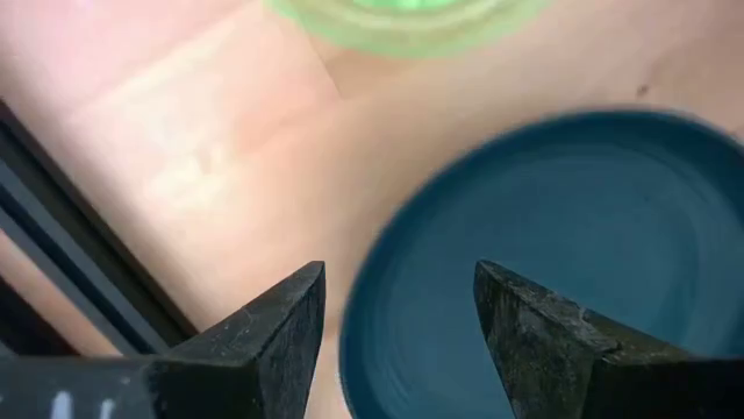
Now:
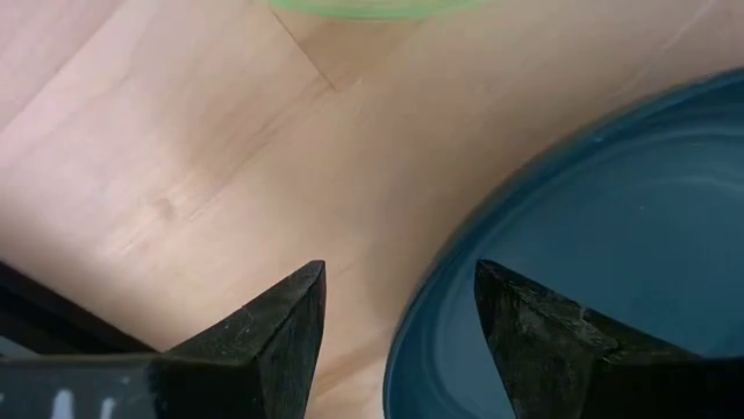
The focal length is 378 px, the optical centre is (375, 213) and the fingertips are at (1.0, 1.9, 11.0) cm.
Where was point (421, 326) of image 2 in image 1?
[364, 303]
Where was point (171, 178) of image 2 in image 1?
[216, 138]
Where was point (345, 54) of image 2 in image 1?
[354, 74]
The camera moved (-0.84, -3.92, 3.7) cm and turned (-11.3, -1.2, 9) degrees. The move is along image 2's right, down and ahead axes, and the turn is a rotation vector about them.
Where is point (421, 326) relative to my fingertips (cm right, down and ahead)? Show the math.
Match in image 1: (364, 303)
Lens distortion: small
Corrected for the turn = (364, 303) rotated by (11.3, 1.2, -9) degrees = (380, 227)
Parallax in y = 227 - 326 = -99 px
Pixels from centre = 227 - 213 = 14 px
Depth = (focal length * move down - pixels from centre * move ahead) / parallax = (378 * (-3.92) - 14 * 3.7) / (-99) = (-1481.76 - 51.8) / (-99) = -1533.56 / (-99) = 15.5 cm
Right of the camera = (x - centre x) * depth / focal length = (421 - 375) * 15.5 / 378 = 1.9 cm
Down from the camera = (y - centre y) * depth / focal length = (326 - 213) * 15.5 / 378 = 4.6 cm
From the fingertips = (right, down, depth) - fingertips = (1.9, 4.6, 15.5) - (1.0, 1.9, 11.0) = (0.9, 2.7, 4.5) cm
Is that point where the fingertips would close? no
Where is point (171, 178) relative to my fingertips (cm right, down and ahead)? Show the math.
Match in image 1: (216, 138)
Lens distortion: small
Corrected for the turn = (216, 138) rotated by (11.3, 1.2, -9) degrees = (201, 85)
Parallax in y = 85 - 178 = -93 px
Pixels from centre = 85 - 213 = -128 px
Depth = (focal length * move down - pixels from centre * move ahead) / parallax = (378 * (-3.92) - (-128) * 3.7) / (-93) = (-1481.76 - (-473.6)) / (-93) = -1008.16 / (-93) = 10.8 cm
Right of the camera = (x - centre x) * depth / focal length = (171 - 375) * 10.8 / 378 = -5.8 cm
Down from the camera = (y - centre y) * depth / focal length = (178 - 213) * 10.8 / 378 = -1.0 cm
From the fingertips = (right, down, depth) - fingertips = (-5.8, -1.0, 10.8) - (1.0, 1.9, 11.0) = (-6.8, -2.9, -0.2) cm
Is that point where the fingertips would close? no
